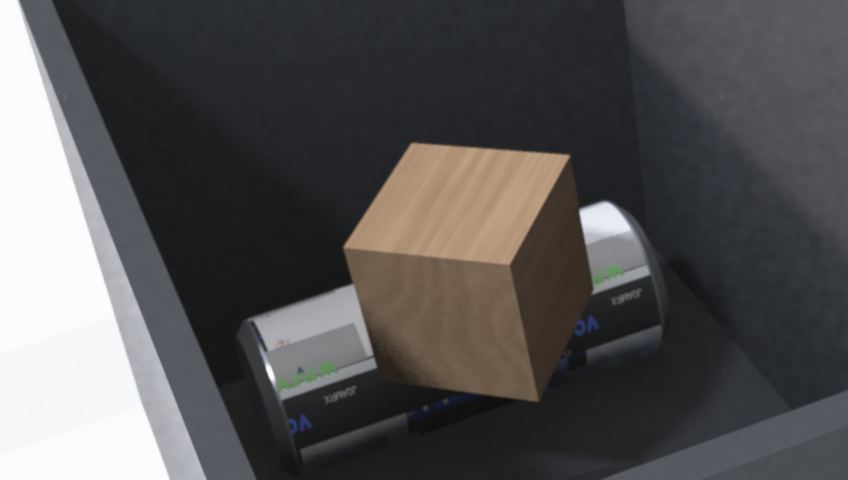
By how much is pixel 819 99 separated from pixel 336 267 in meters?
0.202

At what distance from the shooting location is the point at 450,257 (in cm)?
52.2

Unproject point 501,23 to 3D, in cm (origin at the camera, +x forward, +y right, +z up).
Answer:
(62.1, 2.5, 7.1)

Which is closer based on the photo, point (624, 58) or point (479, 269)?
point (479, 269)

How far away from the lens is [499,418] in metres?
0.620

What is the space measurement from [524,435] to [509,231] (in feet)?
0.355

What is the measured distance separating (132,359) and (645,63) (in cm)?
19.6

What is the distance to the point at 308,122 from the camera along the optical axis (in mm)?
616

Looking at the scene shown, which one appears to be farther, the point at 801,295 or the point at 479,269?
the point at 801,295

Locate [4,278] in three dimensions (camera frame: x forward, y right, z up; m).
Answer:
(0.740, -0.164, -0.015)

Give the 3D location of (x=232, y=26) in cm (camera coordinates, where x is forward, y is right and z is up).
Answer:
(58.9, -6.0, 6.7)

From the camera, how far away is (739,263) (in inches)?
23.83

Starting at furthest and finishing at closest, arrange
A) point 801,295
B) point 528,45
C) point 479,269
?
1. point 528,45
2. point 801,295
3. point 479,269

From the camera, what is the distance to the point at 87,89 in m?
0.496

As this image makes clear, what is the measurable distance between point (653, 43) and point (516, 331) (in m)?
0.135

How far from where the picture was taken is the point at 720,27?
1.831 feet

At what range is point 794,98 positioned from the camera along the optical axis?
1.715 ft

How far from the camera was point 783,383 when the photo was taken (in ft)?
1.973

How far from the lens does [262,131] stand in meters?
0.612

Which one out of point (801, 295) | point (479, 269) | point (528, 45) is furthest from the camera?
point (528, 45)

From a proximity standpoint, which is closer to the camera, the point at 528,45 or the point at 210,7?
the point at 210,7

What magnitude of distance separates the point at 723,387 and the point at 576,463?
58 mm
